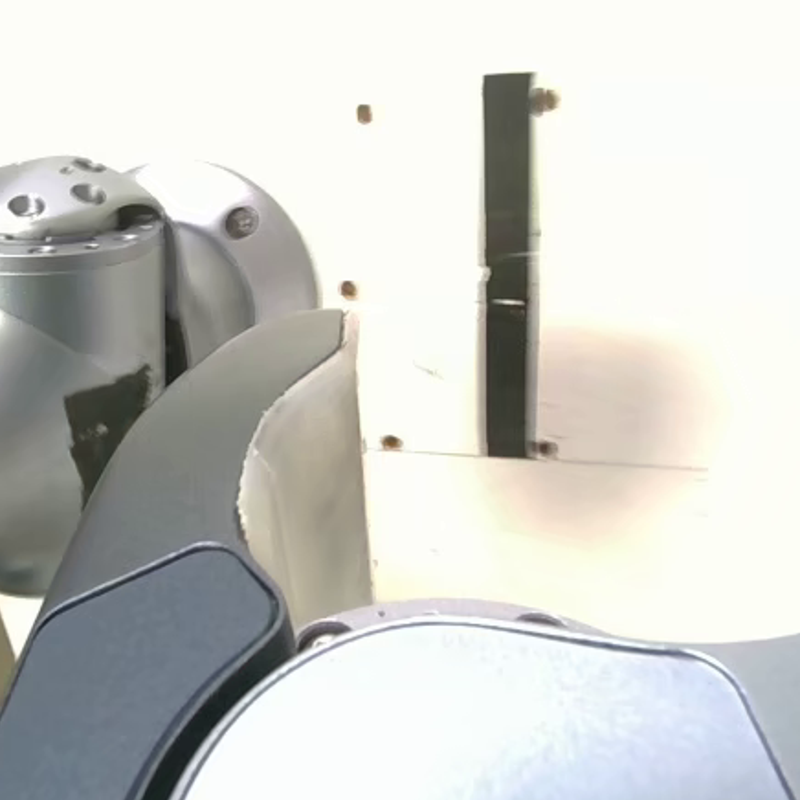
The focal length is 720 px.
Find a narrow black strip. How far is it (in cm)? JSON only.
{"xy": [509, 246], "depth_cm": 26.6}
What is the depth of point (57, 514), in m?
0.203
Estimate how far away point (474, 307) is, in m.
0.278
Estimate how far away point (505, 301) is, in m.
0.275
